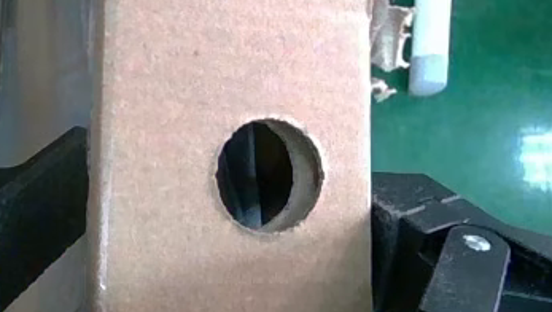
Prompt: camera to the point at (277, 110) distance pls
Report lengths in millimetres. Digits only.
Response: 123

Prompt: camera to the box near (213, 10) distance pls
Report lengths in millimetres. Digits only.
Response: 119

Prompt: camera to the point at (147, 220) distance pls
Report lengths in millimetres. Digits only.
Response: 114

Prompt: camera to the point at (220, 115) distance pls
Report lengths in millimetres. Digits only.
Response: 119

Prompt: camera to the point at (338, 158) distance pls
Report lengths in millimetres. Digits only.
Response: 128

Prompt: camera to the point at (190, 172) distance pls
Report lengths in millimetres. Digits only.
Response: 117

